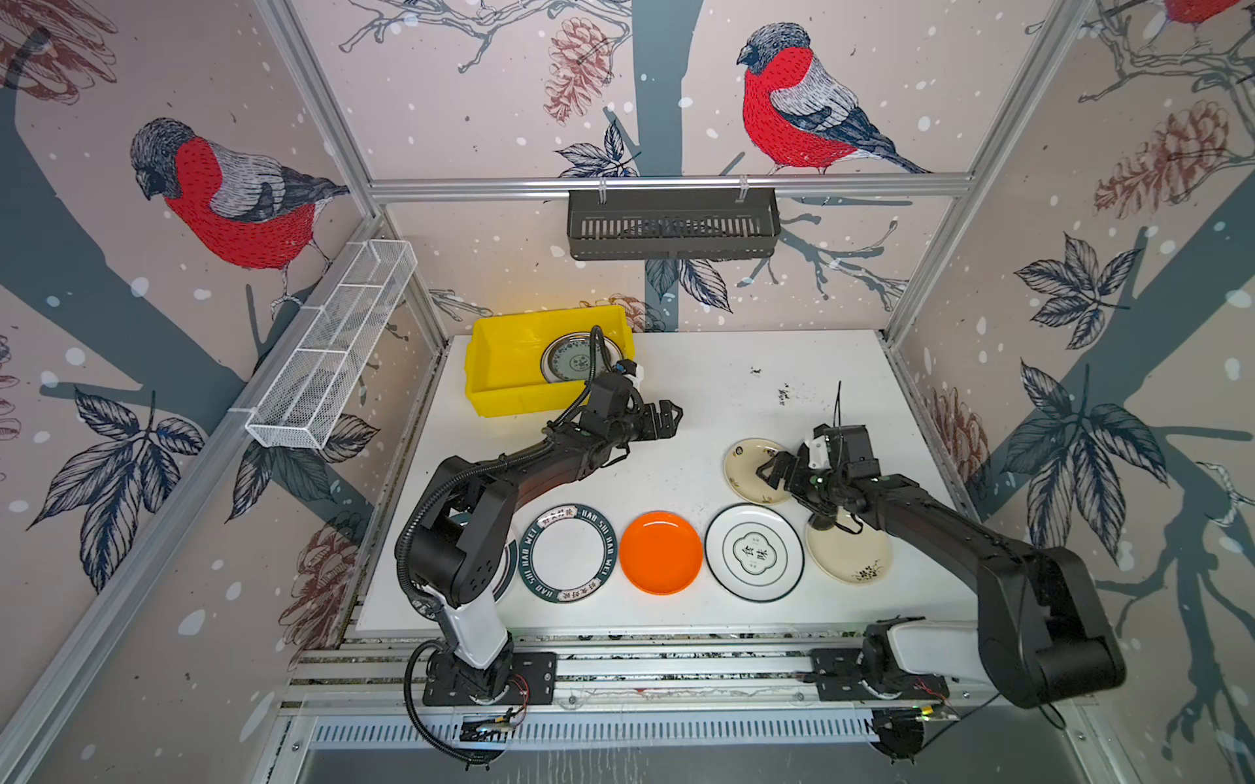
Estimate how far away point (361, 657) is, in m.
0.776
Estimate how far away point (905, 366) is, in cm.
124.4
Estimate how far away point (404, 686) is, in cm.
69.6
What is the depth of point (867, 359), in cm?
121.8
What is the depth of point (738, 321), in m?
1.264
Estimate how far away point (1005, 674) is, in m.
0.438
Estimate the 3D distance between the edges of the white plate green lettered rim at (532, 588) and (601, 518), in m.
0.169
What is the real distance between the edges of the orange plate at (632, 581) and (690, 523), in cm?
14.9
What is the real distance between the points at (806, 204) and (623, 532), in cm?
78.4
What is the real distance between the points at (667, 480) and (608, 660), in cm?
33.7
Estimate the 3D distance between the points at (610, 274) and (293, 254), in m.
0.627
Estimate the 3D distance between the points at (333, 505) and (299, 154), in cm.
61.5
